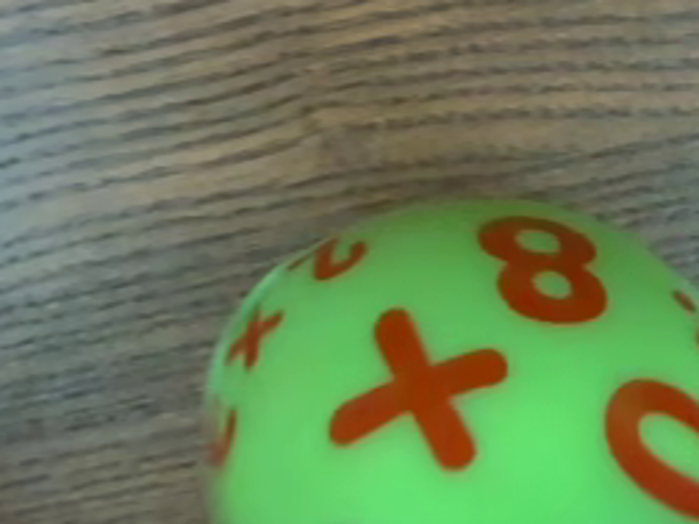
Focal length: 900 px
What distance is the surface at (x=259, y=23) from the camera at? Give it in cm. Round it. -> 12 centimetres
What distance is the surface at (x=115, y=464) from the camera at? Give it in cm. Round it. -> 14 centimetres
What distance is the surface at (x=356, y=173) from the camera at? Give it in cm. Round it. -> 13 centimetres
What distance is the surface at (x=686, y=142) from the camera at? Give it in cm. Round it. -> 12 centimetres
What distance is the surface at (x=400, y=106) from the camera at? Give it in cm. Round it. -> 12 centimetres
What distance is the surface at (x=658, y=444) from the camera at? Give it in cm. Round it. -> 7 centimetres
